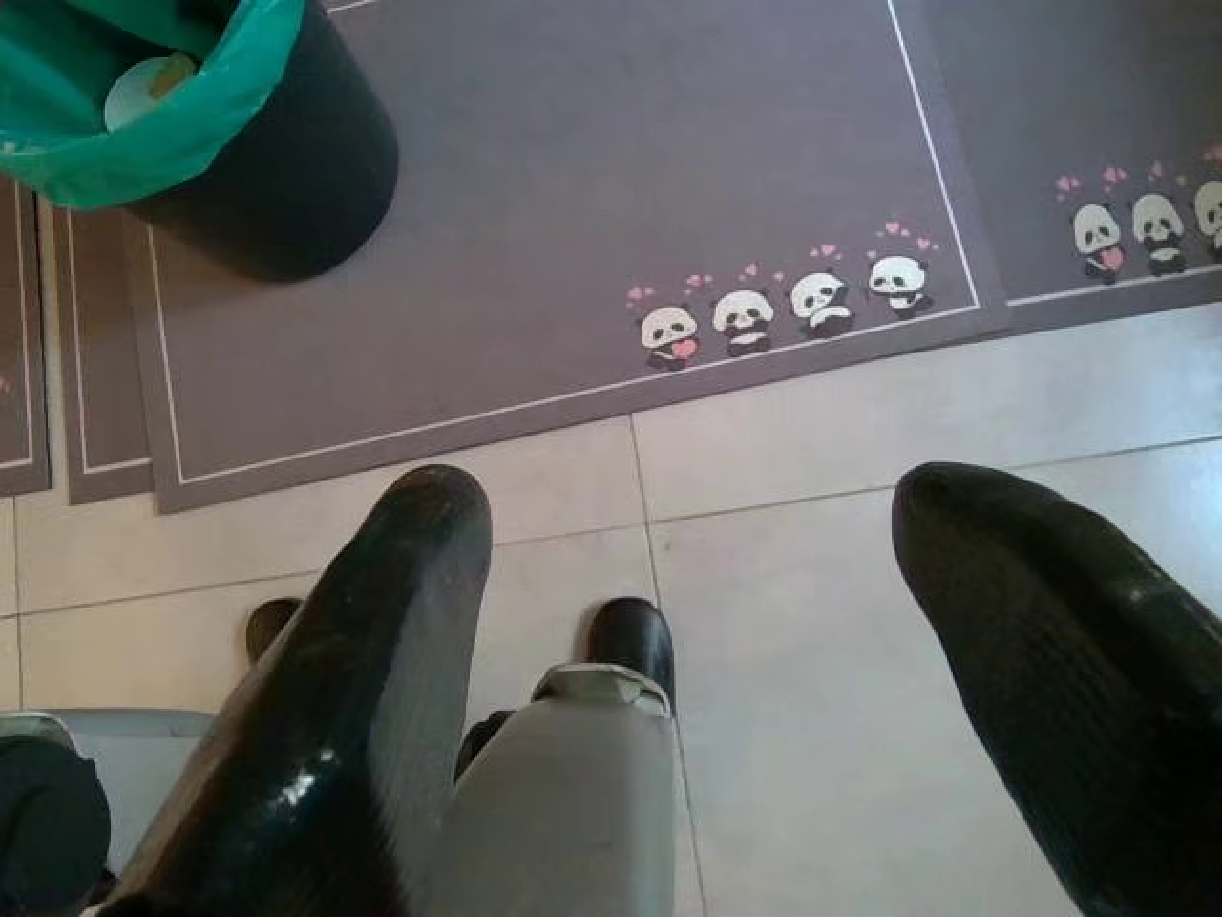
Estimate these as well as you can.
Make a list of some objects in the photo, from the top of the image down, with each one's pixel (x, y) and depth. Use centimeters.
1. green plastic bag: [60, 60]; 57.5 cm
2. gray panda mat: [600, 209]; 68.2 cm
3. gray panda mat: [23, 446]; 71.5 cm
4. gray panda mat: [107, 451]; 70.6 cm

